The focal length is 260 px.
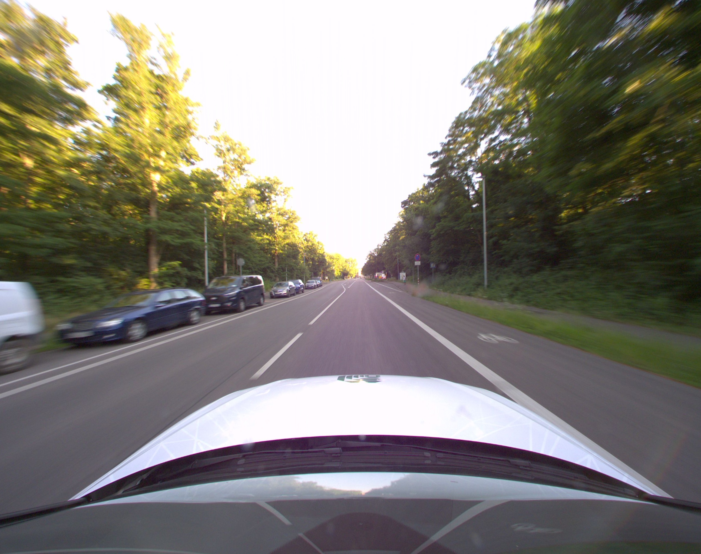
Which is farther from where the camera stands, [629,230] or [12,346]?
[629,230]

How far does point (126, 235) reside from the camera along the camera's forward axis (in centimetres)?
1832

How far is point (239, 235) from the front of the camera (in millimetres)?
26991

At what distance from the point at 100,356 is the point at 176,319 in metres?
3.10

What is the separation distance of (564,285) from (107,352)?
16.7 metres

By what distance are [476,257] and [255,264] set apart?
28.4m

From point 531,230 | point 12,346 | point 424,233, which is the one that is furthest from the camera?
point 424,233

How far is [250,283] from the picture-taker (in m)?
15.1

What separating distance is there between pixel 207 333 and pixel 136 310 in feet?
6.48

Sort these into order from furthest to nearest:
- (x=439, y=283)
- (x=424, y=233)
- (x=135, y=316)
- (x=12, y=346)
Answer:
1. (x=424, y=233)
2. (x=439, y=283)
3. (x=135, y=316)
4. (x=12, y=346)

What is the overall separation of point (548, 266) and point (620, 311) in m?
8.20

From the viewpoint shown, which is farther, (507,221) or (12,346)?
(507,221)

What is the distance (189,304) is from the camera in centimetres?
995

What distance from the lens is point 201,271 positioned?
24.0 metres

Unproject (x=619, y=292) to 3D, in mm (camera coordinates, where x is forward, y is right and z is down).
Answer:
(10376, 10437, 661)

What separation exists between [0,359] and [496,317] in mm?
12553

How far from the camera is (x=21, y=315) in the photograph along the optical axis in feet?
17.5

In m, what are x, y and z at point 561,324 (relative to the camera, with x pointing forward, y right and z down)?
(6.61, 5.20, 1.22)

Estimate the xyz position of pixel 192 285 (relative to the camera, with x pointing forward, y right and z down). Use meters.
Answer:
(26.32, -16.38, 1.02)

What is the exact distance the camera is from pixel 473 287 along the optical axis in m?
20.1

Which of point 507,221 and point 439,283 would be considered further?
point 439,283

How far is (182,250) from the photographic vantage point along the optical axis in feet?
76.0

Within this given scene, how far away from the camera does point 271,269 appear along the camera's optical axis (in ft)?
141
